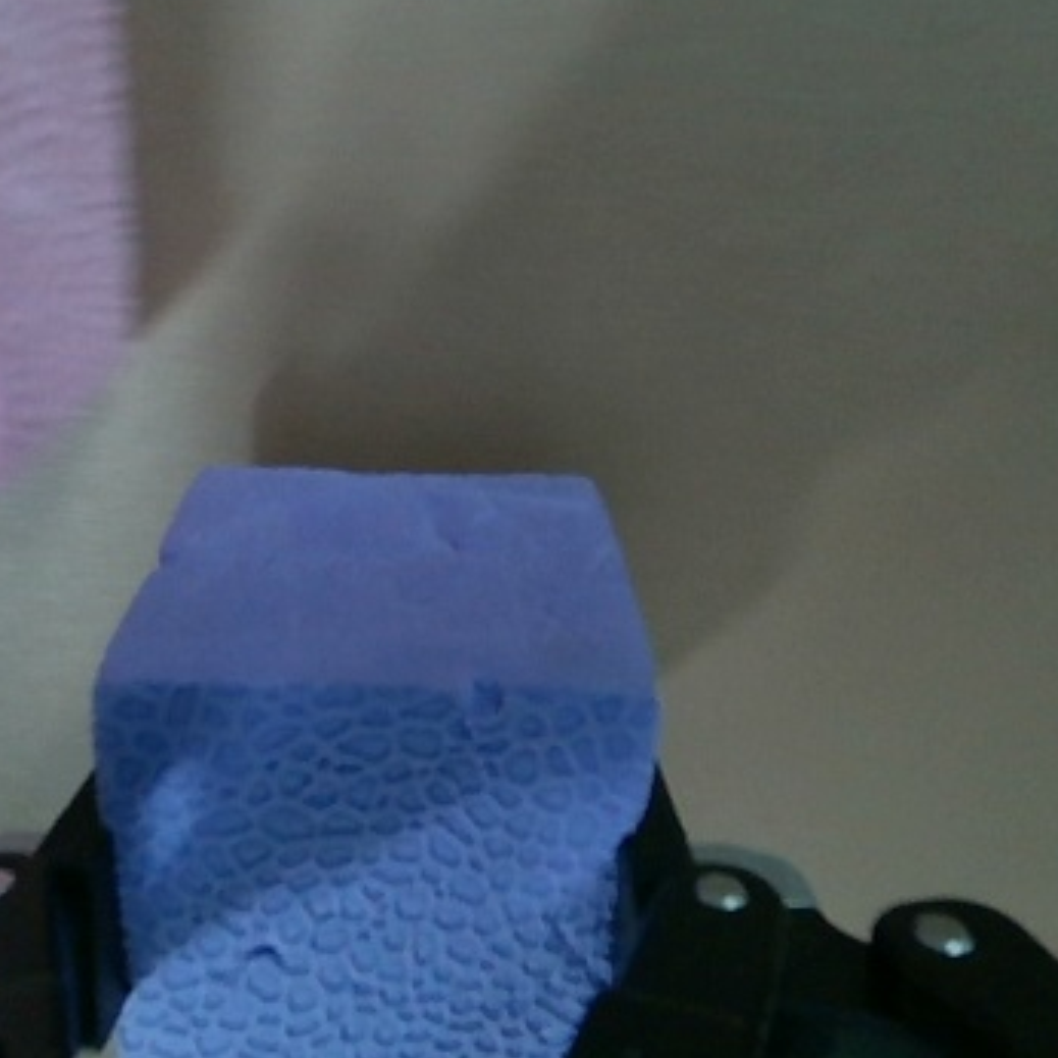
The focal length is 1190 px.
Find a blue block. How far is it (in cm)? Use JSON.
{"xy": [377, 713], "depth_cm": 11.9}
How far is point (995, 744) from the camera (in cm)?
20.9
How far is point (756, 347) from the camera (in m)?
0.187
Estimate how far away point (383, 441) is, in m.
0.190
